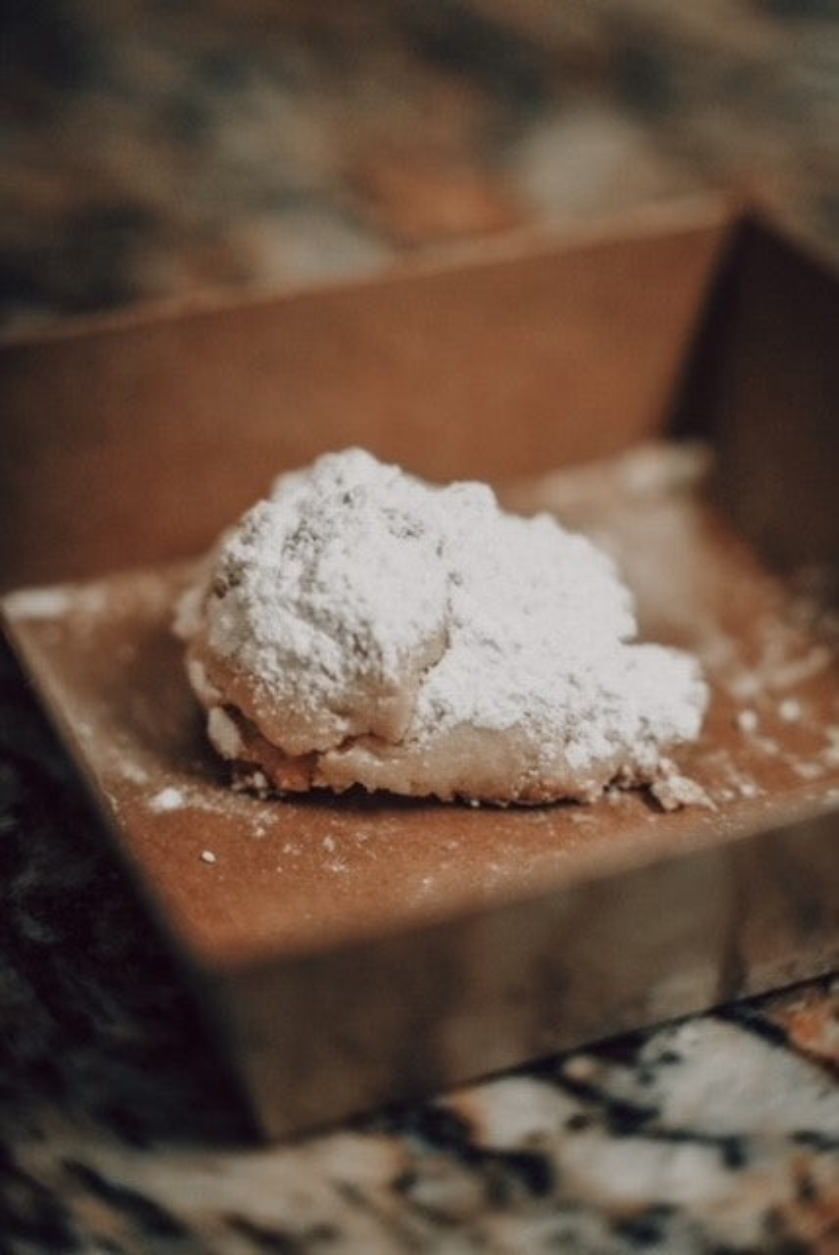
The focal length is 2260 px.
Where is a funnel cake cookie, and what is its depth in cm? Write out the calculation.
Position in the image: (424, 646)
Endpoints: (185, 595), (702, 708)
Apparent span = √((702 − 185)² + (708 − 595)²) = 529 px
True span ≈ 7.0 cm
Distance = focal length × true span ÷ apparent span = 2260 × 7.0 ÷ 529 = 29.9 cm
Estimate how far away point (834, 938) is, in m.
0.277
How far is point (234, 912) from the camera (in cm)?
28.5
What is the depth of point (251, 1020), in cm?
24.4
